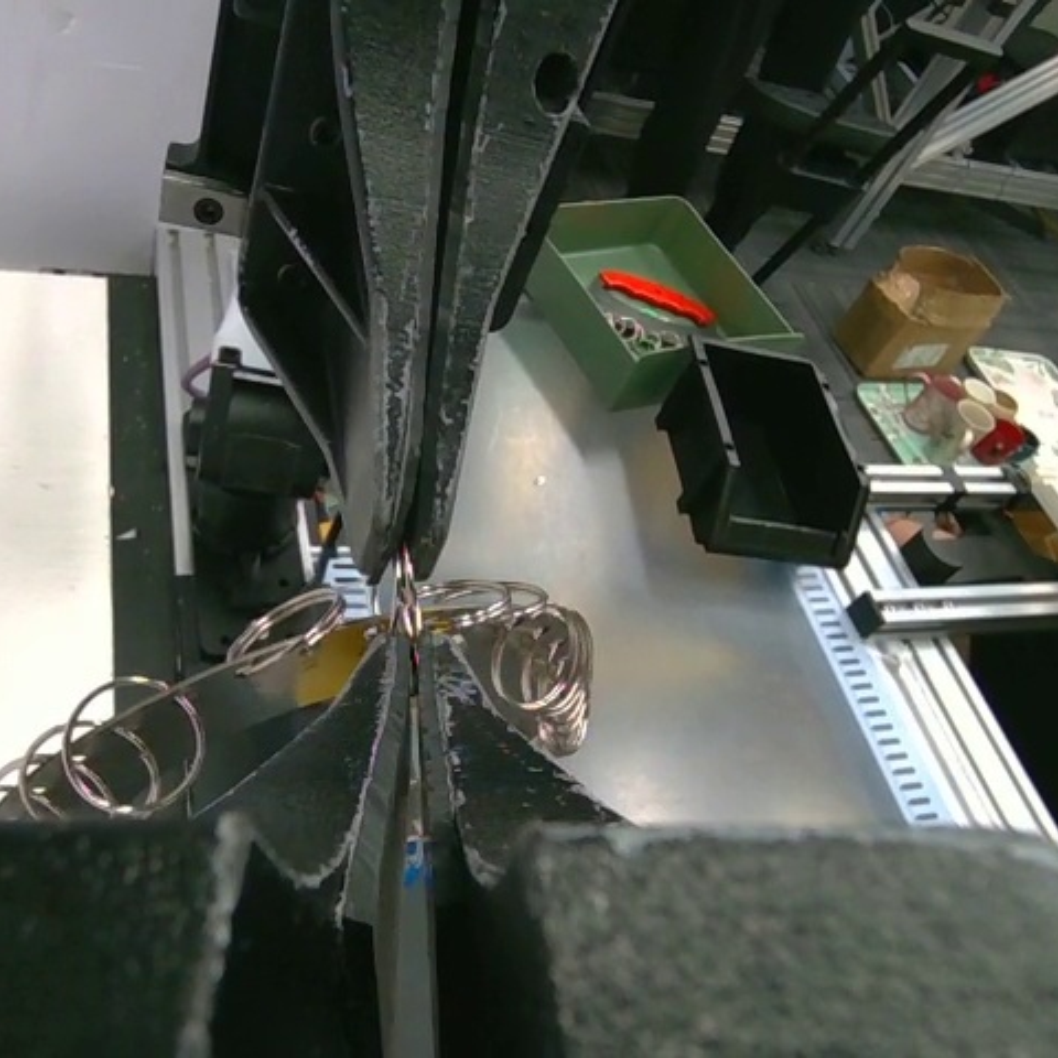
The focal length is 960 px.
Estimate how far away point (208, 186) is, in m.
0.193
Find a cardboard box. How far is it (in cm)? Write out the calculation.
Pixel: (920, 309)
Endpoints: (866, 377), (971, 255)
Size in the image = sqrt((971 - 866)**2 + (377 - 255)**2) = 161 px
Real size ~ 40.6 cm
Depth = focal length * real size / size in the image = 960 * 40.6 / 161 = 242.1 cm
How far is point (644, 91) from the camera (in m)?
2.424
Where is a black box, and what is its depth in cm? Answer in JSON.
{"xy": [763, 452], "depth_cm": 79.2}
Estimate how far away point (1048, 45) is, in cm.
272.0
